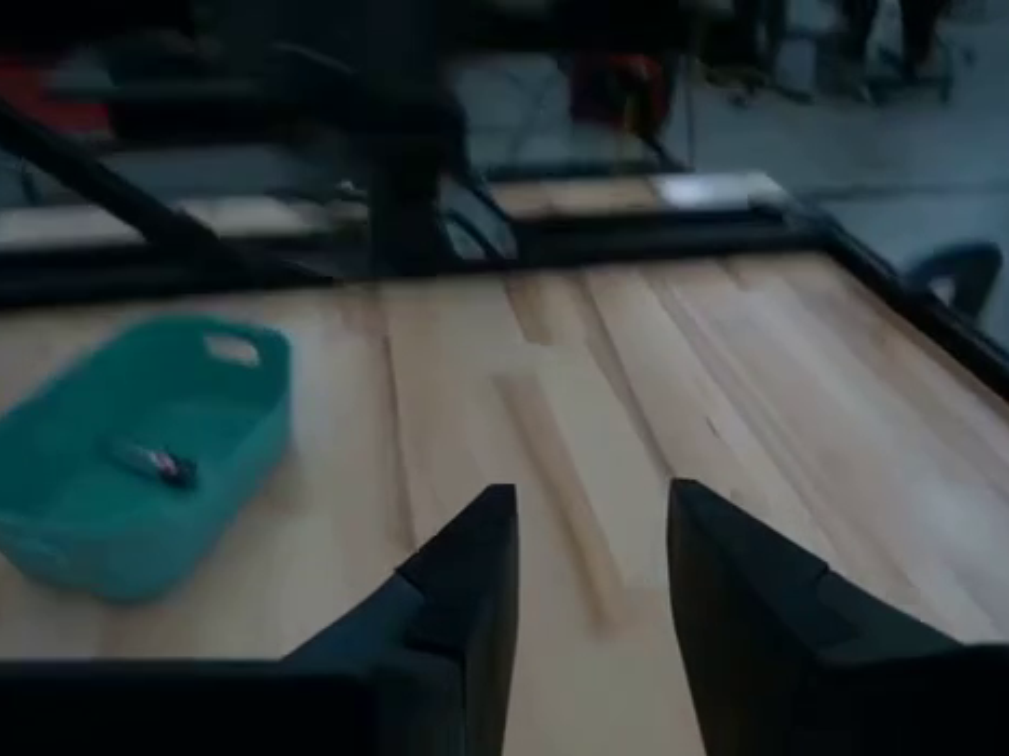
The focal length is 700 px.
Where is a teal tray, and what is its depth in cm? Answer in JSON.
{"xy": [109, 532], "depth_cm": 27.3}
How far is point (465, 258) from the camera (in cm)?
55.5
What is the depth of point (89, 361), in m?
0.364
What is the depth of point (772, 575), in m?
0.073
